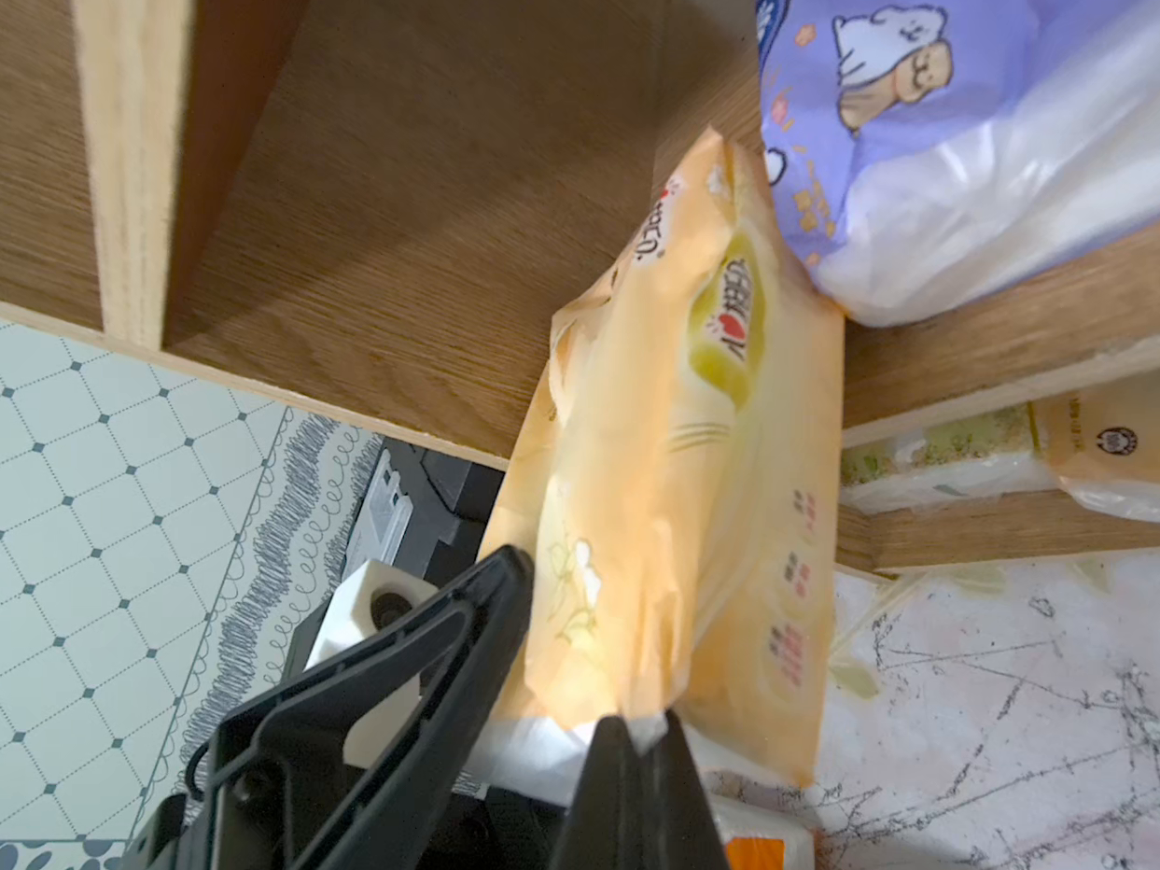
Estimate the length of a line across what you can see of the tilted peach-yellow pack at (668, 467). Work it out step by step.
Real size ≈ 10.6 cm
Edge pixels: (658, 713), (681, 159)
Apparent size = √((681 - 658)² + (713 - 159)²) = 554 px
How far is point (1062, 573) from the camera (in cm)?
25.9
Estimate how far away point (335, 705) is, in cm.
13.7
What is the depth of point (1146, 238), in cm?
11.3
